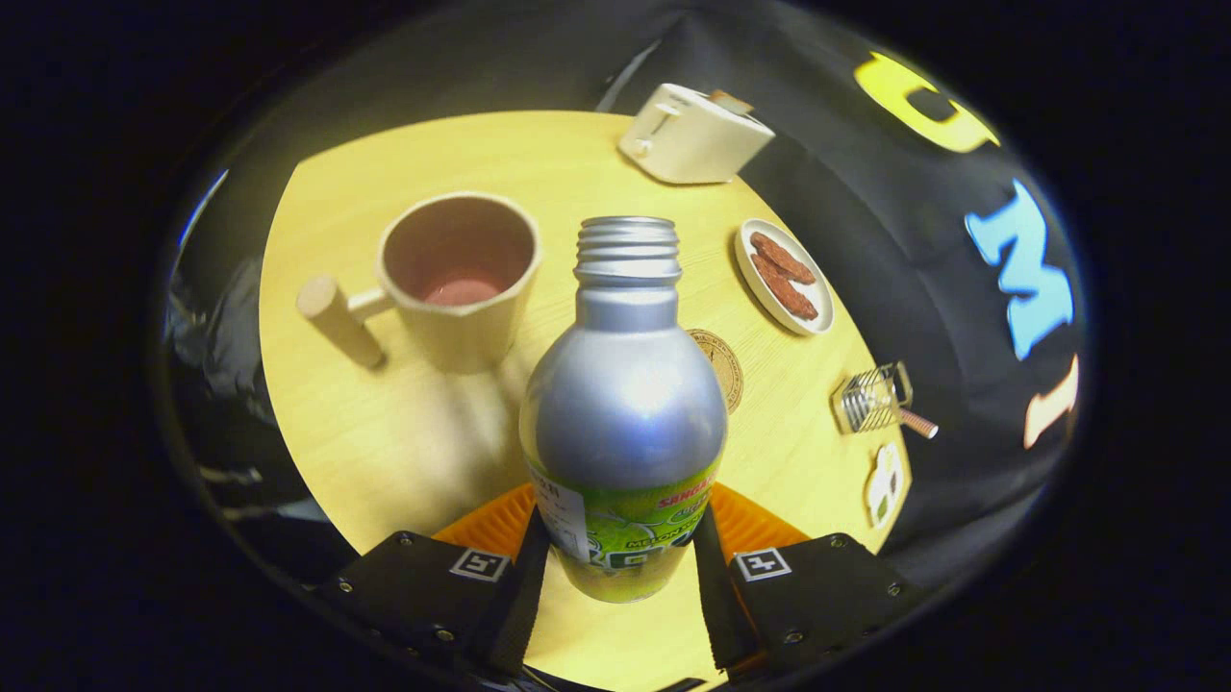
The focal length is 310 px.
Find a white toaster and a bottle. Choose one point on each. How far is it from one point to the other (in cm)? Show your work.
White toaster: at (695, 135), depth ≈ 28.9 cm
Bottle: at (623, 404), depth ≈ 7.4 cm
Gap in the image plane ≈ 34.7 cm
Depth gap = 28.9 - 7.4 = 21.5 cm
Distance = √(gap in the image plane² + depth gap²) = √(34.7² + 21.5²) = 40.8 cm
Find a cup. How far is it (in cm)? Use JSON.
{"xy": [460, 280], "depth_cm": 20.4}
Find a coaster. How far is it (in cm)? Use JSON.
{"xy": [723, 367], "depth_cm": 27.4}
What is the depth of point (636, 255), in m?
0.074
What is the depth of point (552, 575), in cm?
15.8
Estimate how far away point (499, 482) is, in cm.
17.8
